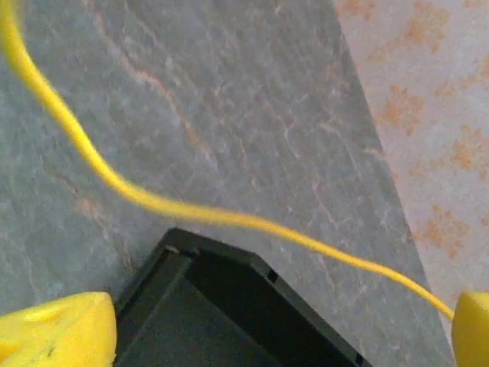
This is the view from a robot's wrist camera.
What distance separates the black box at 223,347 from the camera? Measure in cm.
approximately 32.9 cm

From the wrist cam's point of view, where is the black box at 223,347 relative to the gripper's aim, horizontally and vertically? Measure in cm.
left: 4.4 cm, then down: 20.5 cm

